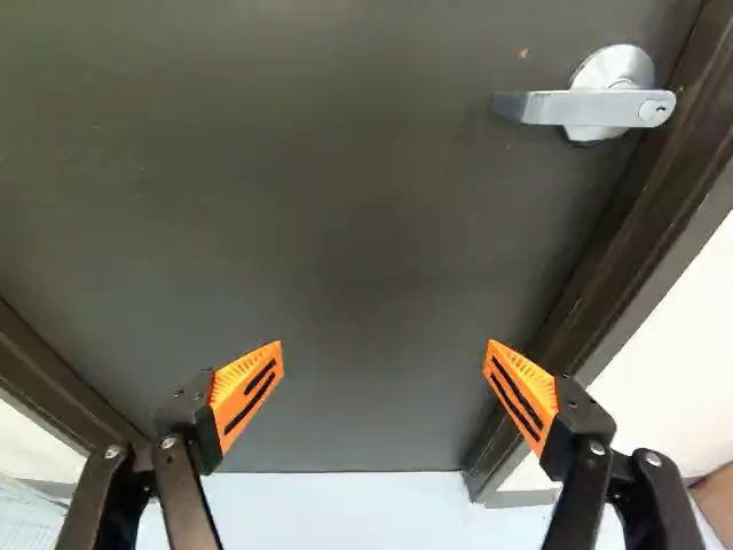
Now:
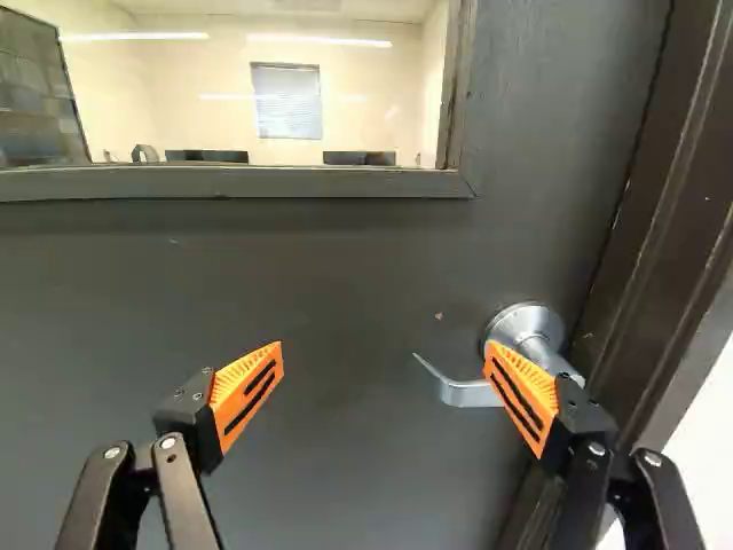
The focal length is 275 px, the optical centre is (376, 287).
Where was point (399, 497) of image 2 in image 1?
[449, 287]
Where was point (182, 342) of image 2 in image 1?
[273, 70]
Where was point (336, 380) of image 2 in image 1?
[410, 135]
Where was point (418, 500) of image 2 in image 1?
[466, 293]
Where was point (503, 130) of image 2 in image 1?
out of view
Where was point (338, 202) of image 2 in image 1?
out of view
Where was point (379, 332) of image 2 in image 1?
[460, 72]
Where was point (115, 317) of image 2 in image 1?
[213, 35]
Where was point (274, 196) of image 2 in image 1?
out of view
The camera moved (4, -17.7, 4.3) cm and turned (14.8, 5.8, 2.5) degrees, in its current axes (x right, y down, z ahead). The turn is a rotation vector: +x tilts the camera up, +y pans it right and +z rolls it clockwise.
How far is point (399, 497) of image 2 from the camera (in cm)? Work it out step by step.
Same point in image 1: (449, 287)
Lens distortion: small
With the camera's turn undone = (449, 287) rotated by (-14.8, -5.8, -2.5) degrees = (423, 356)
Disparity in y = 356 - 497 = -141 px
Pixels from centre = 356 - 287 = 69 px
Depth = (focal length × move down - pixels from centre × move ahead) / disparity = (275 × (-17.7) - 69 × 4.3) / (-141) = (-4867.5 - 296.7) / (-141) = -5164.2 / (-141) = 36.6 cm
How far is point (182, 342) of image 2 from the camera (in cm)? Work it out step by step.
Same point in image 1: (273, 70)
Lens distortion: small
With the camera's turn undone = (273, 70) rotated by (-14.8, -5.8, -2.5) degrees = (251, 166)
Disparity in y = 166 - 342 = -176 px
Pixels from centre = 166 - 287 = -121 px
Depth = (focal length × move down - pixels from centre × move ahead) / disparity = (275 × (-17.7) - (-121) × 4.3) / (-176) = (-4867.5 - (-520.3)) / (-176) = -4347.2 / (-176) = 24.7 cm
